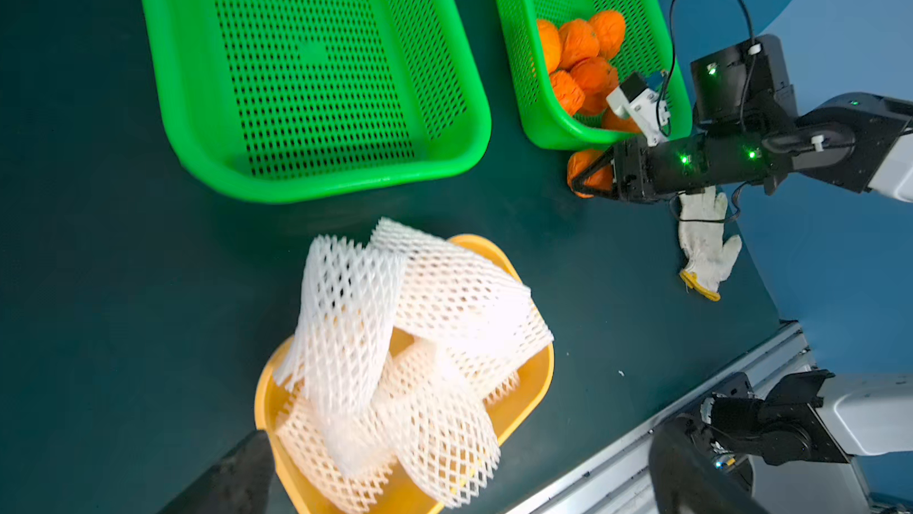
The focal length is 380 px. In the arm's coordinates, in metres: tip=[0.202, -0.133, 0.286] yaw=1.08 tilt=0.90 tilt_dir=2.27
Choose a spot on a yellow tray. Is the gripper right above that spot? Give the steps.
Yellow tray: pixel (403, 508)
Where the gripper would land: (348, 389)
Offset right in the image: about 0.056 m
Offset up in the image: about -0.081 m
Image right, in the arm's axes = (cos(yaw), sin(yaw)) = (cos(1.08), sin(1.08)) = (0.471, 0.882)
Image up, in the arm's axes = (-sin(yaw), cos(yaw)) = (-0.882, 0.471)
Move = offset right * image right + offset up * image up = 0.056 * (0.471, 0.882) + (-0.081) * (-0.882, 0.471) = (0.098, 0.011) m
Target = tip + move = (0.202, -0.133) + (0.098, 0.011) = (0.300, -0.122) m
Length of the move = sqrt(0.098^2 + 0.011^2) = 0.099 m
Lined up (within 0.02 m)? 0.099 >= 0.02, so no
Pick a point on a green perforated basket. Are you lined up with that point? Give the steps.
Green perforated basket: pixel (317, 76)
Where the gripper would land: (348, 389)
Offset right in the image: about -0.044 m
Offset up in the image: about 0.279 m
Image right, in the arm's axes = (cos(yaw), sin(yaw)) = (cos(1.08), sin(1.08)) = (0.471, 0.882)
Image up, in the arm's axes = (-sin(yaw), cos(yaw)) = (-0.882, 0.471)
Move = offset right * image right + offset up * image up = -0.044 * (0.471, 0.882) + 0.279 * (-0.882, 0.471) = (-0.267, 0.093) m
Target = tip + move = (0.202, -0.133) + (-0.267, 0.093) = (-0.065, -0.040) m
Length of the move = sqrt((-0.267)^2 + 0.093^2) = 0.283 m
Lined up (within 0.02 m)? 0.283 >= 0.02, so no
